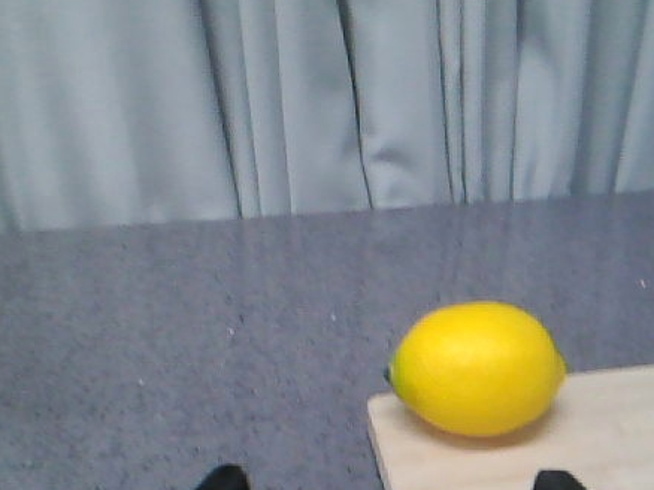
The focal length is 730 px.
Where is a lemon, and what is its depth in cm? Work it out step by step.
Pixel: (477, 368)
Edges: (412, 326), (545, 409)
Size in pixels = sqrt((545 - 412)**2 + (409 - 326)**2) = 157 px
Actual size ~ 7.8 cm
Depth = focal length * actual size / size in pixels = 730 * 7.8 / 157 = 36.3 cm
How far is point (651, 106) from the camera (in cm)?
71.7
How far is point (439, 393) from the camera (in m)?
0.358
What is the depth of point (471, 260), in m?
0.615
